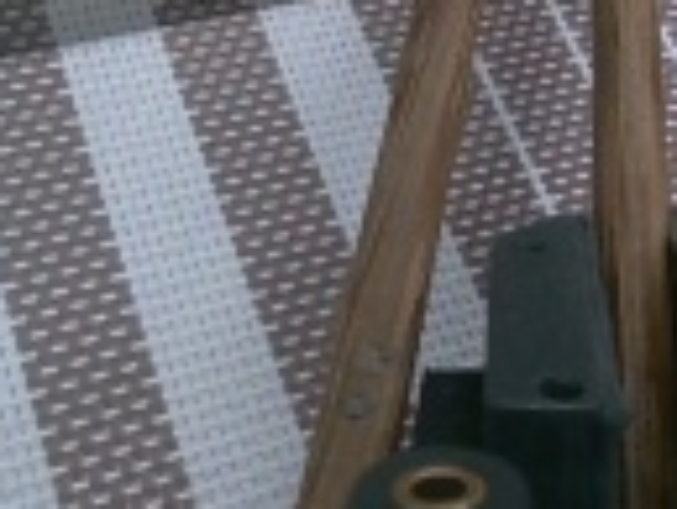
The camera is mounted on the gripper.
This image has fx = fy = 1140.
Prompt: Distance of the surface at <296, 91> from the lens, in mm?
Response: 132 mm

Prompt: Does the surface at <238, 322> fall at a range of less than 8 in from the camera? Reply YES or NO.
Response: YES

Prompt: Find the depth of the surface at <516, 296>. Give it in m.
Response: 0.089 m

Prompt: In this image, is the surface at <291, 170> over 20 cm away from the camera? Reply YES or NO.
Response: NO

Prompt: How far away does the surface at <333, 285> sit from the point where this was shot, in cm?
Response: 12.0 cm

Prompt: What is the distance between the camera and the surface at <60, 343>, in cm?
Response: 11.5 cm

